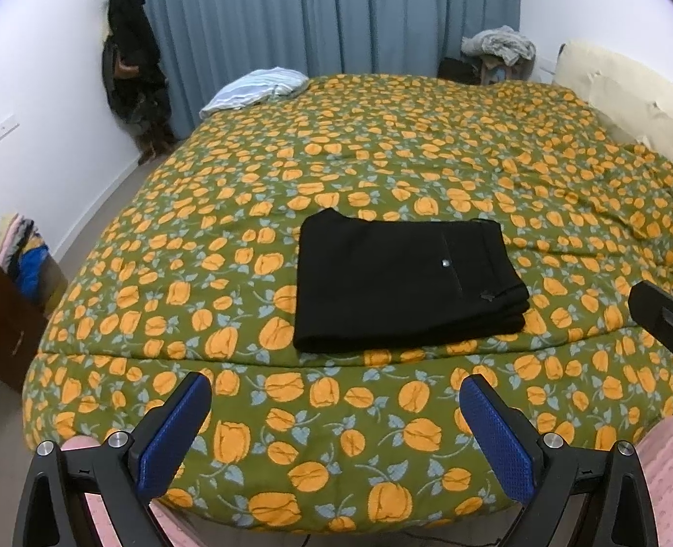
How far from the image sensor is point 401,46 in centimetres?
172.7

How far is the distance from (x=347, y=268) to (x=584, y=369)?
38.0cm

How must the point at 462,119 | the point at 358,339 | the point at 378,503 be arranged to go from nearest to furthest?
the point at 378,503, the point at 358,339, the point at 462,119

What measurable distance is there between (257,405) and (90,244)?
1.843m

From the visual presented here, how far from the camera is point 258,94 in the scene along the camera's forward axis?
1148 millimetres

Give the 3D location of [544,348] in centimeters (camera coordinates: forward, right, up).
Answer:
(33.9, 29.3, -10.1)

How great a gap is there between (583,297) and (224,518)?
0.598 metres

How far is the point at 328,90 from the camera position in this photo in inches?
48.03

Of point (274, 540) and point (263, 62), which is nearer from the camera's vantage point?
point (274, 540)

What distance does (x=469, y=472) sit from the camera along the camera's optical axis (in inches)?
9.44

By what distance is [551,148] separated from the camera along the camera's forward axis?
76.6 cm

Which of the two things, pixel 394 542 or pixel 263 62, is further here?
pixel 263 62

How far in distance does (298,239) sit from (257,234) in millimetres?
79

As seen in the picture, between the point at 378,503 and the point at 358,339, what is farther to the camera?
the point at 358,339

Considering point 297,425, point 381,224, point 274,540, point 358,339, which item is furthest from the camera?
point 274,540

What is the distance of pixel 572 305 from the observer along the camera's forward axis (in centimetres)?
37.0

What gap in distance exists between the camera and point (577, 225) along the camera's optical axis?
51.2 cm

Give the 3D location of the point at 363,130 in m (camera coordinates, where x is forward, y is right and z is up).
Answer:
(0.837, 0.082, 0.435)

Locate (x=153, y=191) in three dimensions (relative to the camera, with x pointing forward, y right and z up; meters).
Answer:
(0.714, -0.516, 0.238)

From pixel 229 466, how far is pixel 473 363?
0.308 metres

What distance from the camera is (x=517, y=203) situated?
1.873 ft

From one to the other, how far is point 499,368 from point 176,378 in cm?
41.0

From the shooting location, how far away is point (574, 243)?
475 mm
